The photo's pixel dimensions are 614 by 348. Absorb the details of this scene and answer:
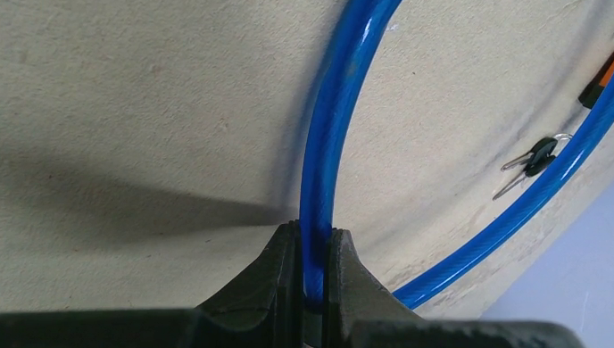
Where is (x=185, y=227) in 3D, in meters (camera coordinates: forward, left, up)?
(0.130, 0.040, -0.018)

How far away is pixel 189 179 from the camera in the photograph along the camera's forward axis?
11.9 cm

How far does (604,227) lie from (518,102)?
508 mm

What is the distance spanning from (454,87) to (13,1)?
0.483 ft

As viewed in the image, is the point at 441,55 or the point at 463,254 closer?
the point at 441,55

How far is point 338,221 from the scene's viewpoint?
7.09 inches

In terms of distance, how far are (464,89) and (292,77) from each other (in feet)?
0.30

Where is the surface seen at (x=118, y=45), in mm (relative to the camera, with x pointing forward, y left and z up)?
(86, 41, 28)

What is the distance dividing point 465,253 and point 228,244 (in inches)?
4.82

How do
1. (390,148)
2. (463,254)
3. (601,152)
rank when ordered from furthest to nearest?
1. (601,152)
2. (463,254)
3. (390,148)

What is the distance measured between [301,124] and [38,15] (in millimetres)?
73

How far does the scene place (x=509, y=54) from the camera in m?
0.17

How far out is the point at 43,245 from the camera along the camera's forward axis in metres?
0.11

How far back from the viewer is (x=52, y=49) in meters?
0.08

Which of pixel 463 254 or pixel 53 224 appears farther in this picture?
pixel 463 254

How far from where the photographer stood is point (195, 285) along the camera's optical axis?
0.501 ft

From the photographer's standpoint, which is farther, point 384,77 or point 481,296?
point 481,296

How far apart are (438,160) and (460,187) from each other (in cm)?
5.2

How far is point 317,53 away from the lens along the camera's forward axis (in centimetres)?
11.4

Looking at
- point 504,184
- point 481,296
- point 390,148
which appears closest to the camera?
point 390,148

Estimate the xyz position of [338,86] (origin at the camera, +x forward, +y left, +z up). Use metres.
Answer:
(0.118, -0.010, 0.027)

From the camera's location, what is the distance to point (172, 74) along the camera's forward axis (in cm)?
9.6

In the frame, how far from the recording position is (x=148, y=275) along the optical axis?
135mm
